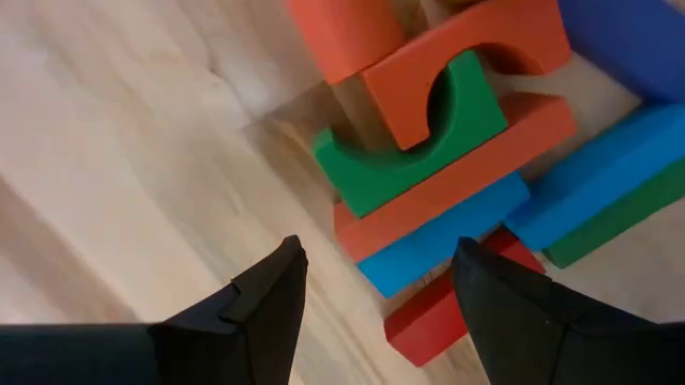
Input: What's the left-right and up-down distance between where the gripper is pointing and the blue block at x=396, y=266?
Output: 1.0 centimeters to the right, 1.9 centimeters down.
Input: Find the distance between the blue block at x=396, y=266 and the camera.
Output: 14.0 centimeters.
